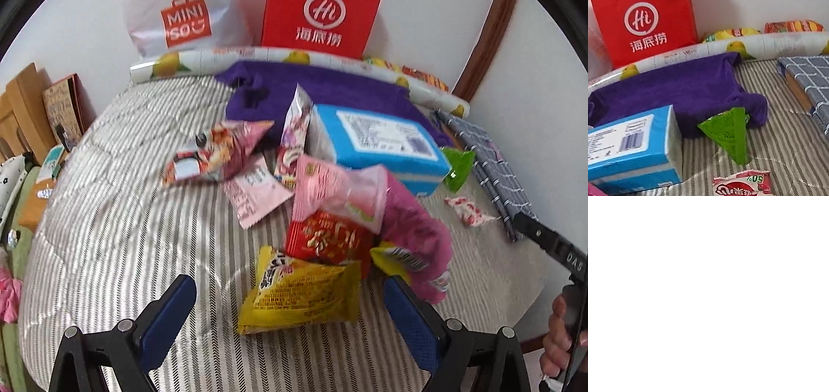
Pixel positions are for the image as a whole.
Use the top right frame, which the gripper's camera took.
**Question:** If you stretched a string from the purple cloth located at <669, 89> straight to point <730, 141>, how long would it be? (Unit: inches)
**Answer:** I get 9.5 in.

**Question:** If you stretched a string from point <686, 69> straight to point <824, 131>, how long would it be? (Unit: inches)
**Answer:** I get 12.2 in.

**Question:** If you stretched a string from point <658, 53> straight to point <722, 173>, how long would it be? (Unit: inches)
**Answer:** I get 14.7 in.

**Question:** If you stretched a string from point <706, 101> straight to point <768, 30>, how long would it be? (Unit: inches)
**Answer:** I get 13.0 in.

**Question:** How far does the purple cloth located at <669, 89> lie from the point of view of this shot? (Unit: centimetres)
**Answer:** Around 43.4 cm.

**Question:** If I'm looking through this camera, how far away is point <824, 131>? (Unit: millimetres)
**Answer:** Somewhere near 250 mm.

